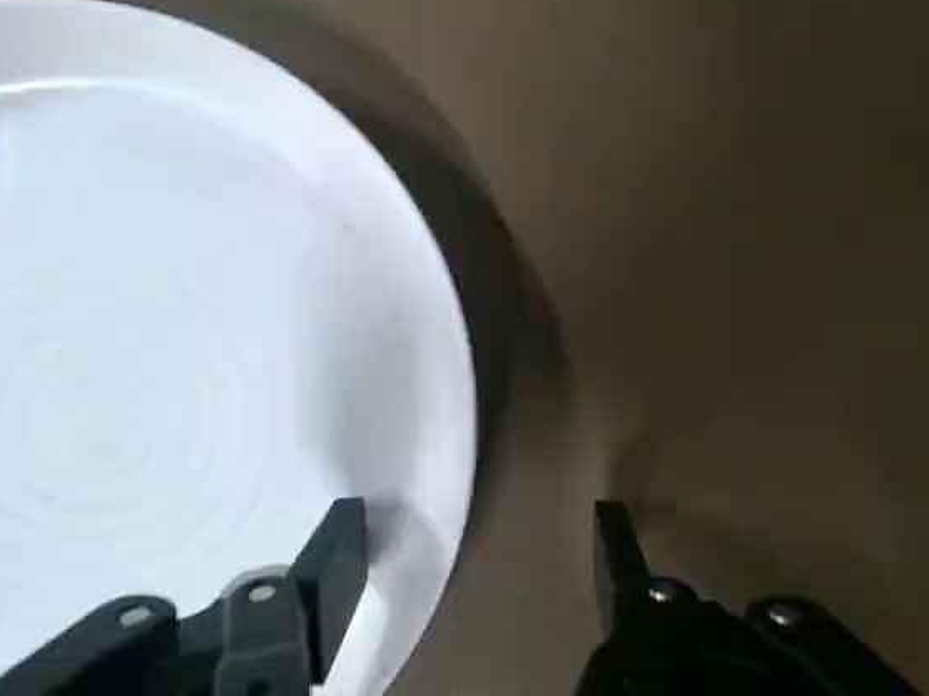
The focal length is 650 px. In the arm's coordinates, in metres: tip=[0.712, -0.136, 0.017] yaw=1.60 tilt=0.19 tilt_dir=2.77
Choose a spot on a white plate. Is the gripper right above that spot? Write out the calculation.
White plate: pixel (224, 337)
Spot straight below the gripper: (482, 519)
Offset right in the picture ≈ -0.065 m
Offset up in the picture ≈ 0.046 m
Picture right, in the arm's axes = (cos(yaw), sin(yaw)) = (cos(1.60), sin(1.60)) = (-0.029, 1.000)
Picture up, in the arm's axes = (-sin(yaw), cos(yaw)) = (-1.000, -0.029)
Move = offset right × picture right + offset up × picture up = -0.065 × (-0.029, 1.000) + 0.046 × (-1.000, -0.029) = (-0.044, -0.066) m
Target = tip + move = (0.712, -0.136) + (-0.044, -0.066) = (0.668, -0.202) m
Distance to move = √((-0.044)² + (-0.066)²) = 0.079 m
Lined up (within 0.02 m)? 0.079 ≥ 0.02, so no
